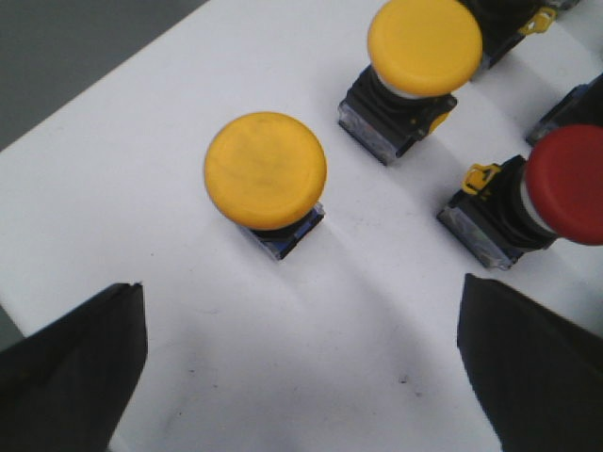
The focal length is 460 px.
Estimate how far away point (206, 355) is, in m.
0.196
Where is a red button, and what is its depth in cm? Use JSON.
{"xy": [564, 184], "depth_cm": 14.0}
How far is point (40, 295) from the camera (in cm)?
19.9
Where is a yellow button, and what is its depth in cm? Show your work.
Position in the image: (266, 169)
Edge pixels: (229, 217), (313, 133)
Size in pixels = sqrt((313 - 229)**2 + (217 - 133)**2) = 119 px
True size ~ 3.7 cm
Depth = focal length * true size / size in pixels = 460 * 3.7 / 119 = 14.3 cm
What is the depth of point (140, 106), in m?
0.222
